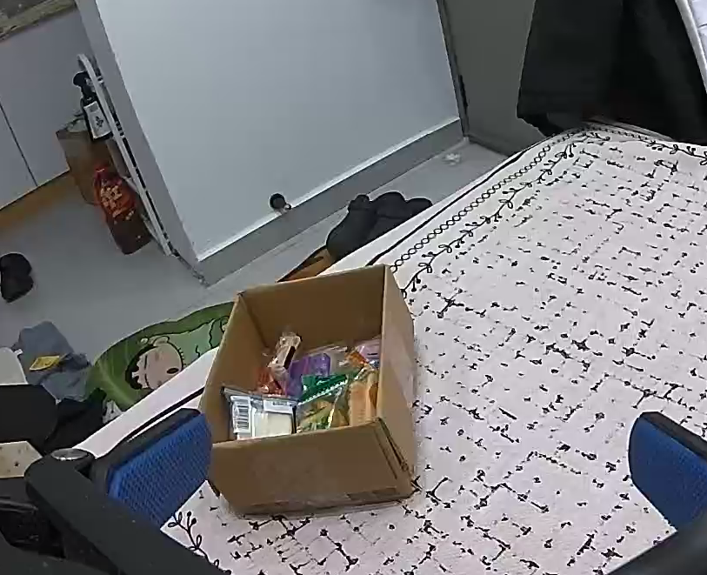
Tell me the distance between the camera and the spot at pixel (601, 303).
Options: 0.60 meters | 1.73 meters | 2.94 meters | 1.01 meters
-> 0.60 meters
Camera distance of the spot at pixel (49, 9)?
Options: 2.20 meters | 9.61 meters | 1.05 meters | 4.60 meters
-> 2.20 meters
camera to the spot at pixel (62, 123) distance pls
Options: 1.11 meters | 2.41 meters | 1.63 meters
-> 2.41 meters
For this image, determine the depth of the spot at pixel (658, 64).
Options: 0.73 meters | 1.18 meters | 1.90 meters | 3.05 meters
-> 0.73 meters
